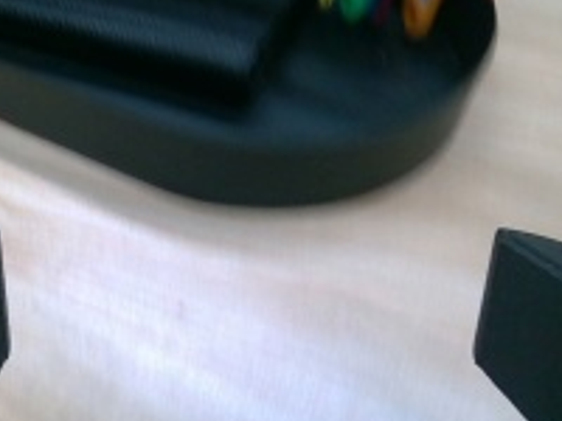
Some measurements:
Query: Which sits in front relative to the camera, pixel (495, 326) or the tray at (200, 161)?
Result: pixel (495, 326)
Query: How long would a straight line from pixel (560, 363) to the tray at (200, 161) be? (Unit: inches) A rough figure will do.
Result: 4 inches
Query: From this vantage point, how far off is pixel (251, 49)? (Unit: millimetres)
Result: 208 millimetres
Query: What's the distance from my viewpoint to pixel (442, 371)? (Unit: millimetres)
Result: 161 millimetres
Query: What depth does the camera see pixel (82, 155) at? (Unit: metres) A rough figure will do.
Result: 0.20 metres
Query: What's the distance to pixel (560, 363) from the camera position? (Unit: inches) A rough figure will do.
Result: 3 inches
